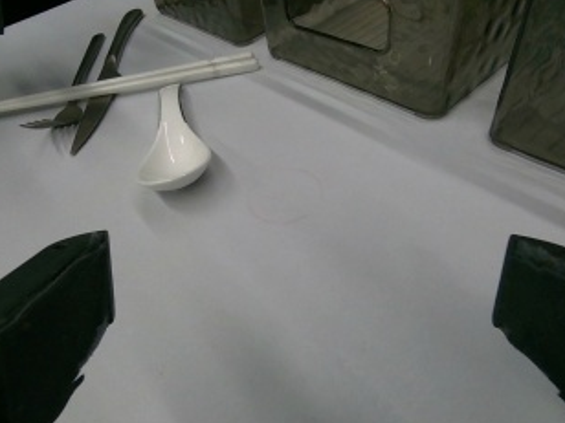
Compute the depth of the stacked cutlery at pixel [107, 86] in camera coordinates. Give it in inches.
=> 12.1
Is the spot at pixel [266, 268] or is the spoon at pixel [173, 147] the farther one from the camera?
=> spoon at pixel [173, 147]
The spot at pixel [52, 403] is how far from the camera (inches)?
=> 2.5
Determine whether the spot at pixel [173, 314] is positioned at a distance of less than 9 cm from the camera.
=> No
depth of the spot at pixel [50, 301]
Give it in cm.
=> 6.4
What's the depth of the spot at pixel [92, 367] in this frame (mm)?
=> 159
